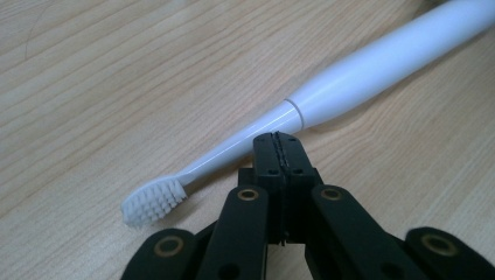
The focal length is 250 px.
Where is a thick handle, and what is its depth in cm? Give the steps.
Location: (387, 61)
Edges: (383, 37), (406, 76)
Apparent size = sqrt((406 - 383)**2 + (76 - 37)**2) = 45 px
Physical size ~ 2.3 cm
Distance from the camera = focal length * physical size / apparent size = 250 * 2.3 / 45 = 12.8 cm
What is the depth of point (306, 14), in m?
0.153
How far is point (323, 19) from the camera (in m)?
0.153
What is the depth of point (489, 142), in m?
0.134
